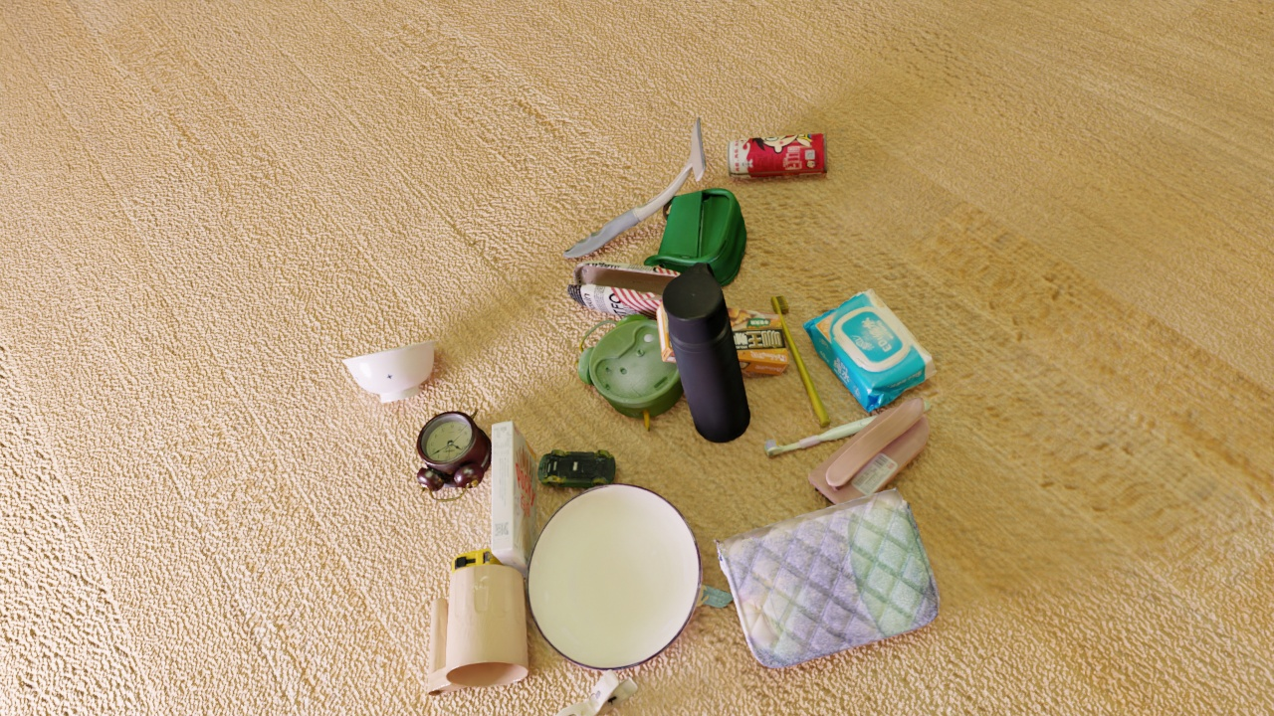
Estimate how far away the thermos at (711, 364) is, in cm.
97.6
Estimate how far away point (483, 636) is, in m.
0.914
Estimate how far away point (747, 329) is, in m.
1.063
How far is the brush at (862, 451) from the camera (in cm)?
97.0
